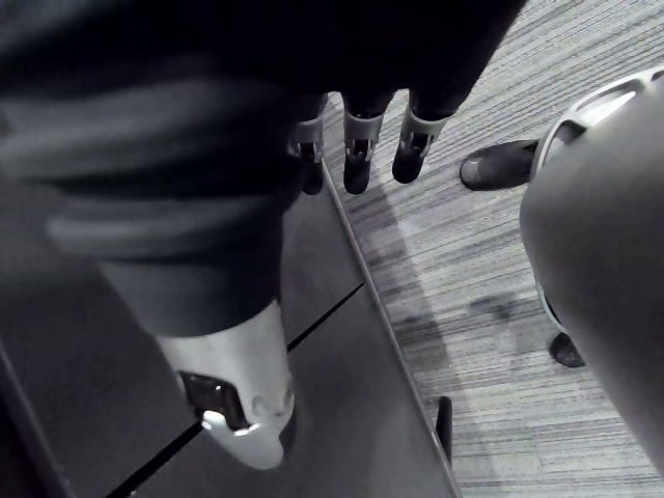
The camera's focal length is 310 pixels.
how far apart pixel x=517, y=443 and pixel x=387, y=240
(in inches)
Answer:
About 18.2 inches.
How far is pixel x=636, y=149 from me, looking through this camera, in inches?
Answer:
I'd say 5.3 inches.
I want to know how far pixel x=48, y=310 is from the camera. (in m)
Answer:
0.099 meters from the camera.
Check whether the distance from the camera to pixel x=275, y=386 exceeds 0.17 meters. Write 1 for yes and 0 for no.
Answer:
0
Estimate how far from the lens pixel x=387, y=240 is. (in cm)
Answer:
Somewhere near 60.6 centimeters.
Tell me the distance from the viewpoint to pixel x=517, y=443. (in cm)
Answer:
About 59.0 centimeters from the camera.
